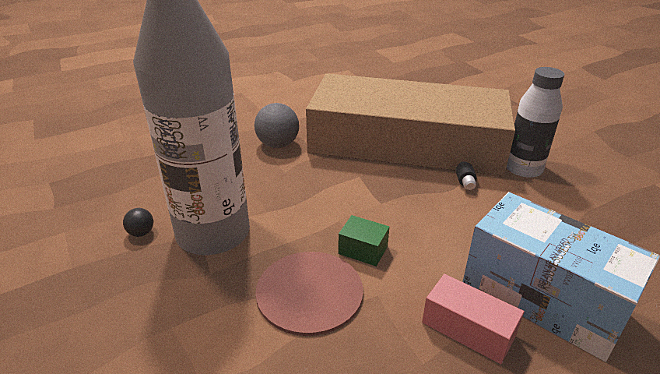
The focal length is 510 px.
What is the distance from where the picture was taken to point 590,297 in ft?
1.241

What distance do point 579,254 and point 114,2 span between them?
113.7 centimetres

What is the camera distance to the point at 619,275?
0.376 m

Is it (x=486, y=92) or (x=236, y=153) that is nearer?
(x=236, y=153)

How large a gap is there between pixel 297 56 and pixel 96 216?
1.601 ft

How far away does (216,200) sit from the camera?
460 millimetres

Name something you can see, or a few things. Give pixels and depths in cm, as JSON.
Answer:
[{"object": "ball", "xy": [276, 125], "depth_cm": 61.4}, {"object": "box", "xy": [559, 272], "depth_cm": 38.7}, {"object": "coaster", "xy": [309, 293], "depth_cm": 44.8}]

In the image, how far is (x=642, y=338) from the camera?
16.31 inches

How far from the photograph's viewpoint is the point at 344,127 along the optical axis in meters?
0.610

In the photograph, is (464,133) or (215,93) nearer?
(215,93)

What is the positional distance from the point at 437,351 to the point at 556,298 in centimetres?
10.3

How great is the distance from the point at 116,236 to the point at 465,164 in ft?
1.270

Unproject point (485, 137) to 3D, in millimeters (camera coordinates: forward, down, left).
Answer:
(577, -56, -177)

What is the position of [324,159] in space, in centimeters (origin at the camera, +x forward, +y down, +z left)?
(63.1, -3.4, 0.6)

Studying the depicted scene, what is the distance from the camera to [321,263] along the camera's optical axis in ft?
1.568

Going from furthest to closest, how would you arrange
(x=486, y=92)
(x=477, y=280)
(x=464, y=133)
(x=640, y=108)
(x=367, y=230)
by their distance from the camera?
1. (x=640, y=108)
2. (x=486, y=92)
3. (x=464, y=133)
4. (x=367, y=230)
5. (x=477, y=280)

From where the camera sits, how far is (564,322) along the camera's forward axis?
405 mm

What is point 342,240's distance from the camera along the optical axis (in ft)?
1.581
